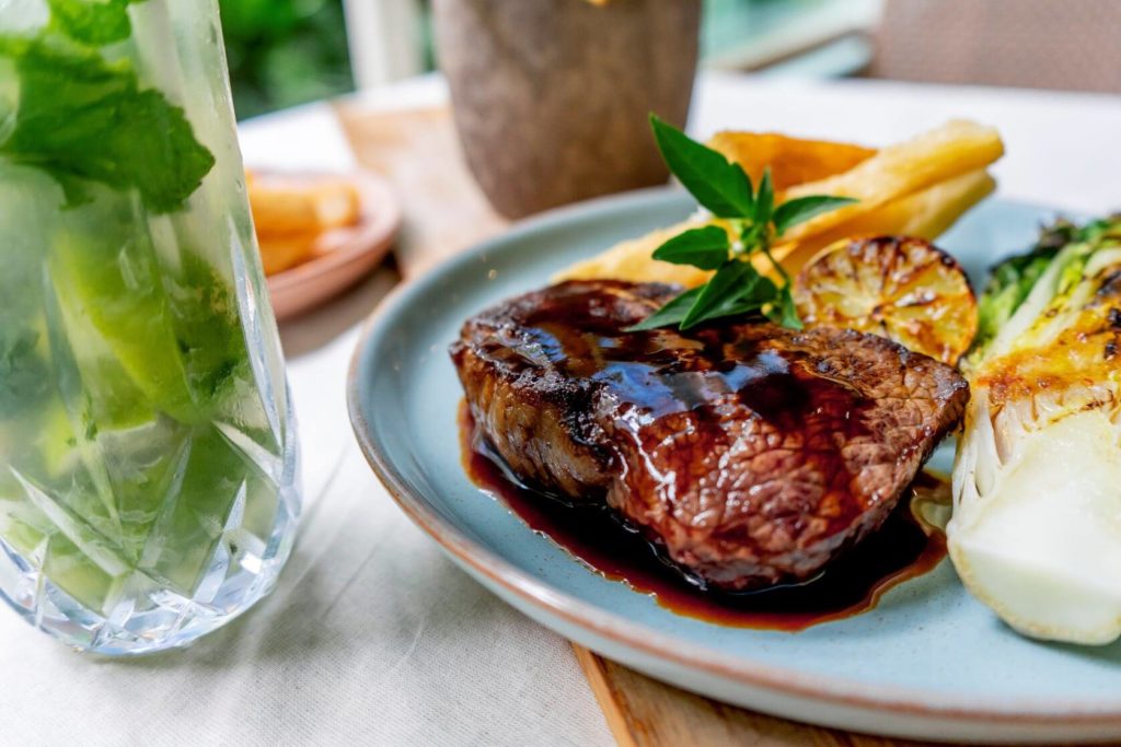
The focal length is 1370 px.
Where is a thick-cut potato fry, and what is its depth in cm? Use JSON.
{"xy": [883, 205], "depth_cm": 38.8}
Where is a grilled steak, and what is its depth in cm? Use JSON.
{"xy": [707, 424], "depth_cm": 28.9}
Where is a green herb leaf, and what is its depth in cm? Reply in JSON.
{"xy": [704, 172], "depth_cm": 35.2}
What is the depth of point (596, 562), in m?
0.297
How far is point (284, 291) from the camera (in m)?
0.424
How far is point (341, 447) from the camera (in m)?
0.369
